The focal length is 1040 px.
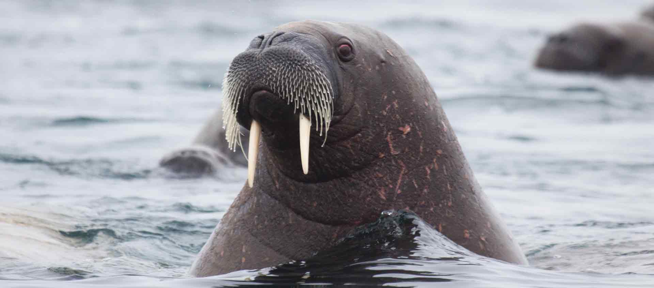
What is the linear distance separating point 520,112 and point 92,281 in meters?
11.0

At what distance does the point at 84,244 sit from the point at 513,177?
16.8 ft

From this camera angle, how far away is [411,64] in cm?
555

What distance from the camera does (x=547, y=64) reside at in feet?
66.8

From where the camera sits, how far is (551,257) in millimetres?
6547

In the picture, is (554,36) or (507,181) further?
(554,36)

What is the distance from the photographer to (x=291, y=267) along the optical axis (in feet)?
17.1

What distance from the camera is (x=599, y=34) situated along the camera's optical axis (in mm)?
20031

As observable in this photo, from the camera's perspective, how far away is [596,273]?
5668 mm

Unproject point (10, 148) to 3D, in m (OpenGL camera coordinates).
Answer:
(-3.55, -0.05, -11.63)

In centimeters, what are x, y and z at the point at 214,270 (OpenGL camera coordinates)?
(-59, -67, -546)

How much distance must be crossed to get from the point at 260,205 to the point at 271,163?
0.26 meters

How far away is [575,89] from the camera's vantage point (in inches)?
701

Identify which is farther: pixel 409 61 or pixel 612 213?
pixel 612 213

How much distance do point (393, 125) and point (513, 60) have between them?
17543mm

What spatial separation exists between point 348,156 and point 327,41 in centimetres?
59

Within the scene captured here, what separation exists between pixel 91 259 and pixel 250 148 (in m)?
1.89

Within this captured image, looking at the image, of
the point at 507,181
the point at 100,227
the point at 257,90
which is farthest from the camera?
the point at 507,181

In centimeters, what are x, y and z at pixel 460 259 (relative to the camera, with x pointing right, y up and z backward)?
(68, -58, -527)

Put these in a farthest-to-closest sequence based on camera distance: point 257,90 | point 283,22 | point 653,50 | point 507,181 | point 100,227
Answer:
point 283,22 → point 653,50 → point 507,181 → point 100,227 → point 257,90

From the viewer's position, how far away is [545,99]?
16.4m

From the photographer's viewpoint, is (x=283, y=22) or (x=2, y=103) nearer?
(x=2, y=103)

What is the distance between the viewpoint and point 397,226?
5.37 metres
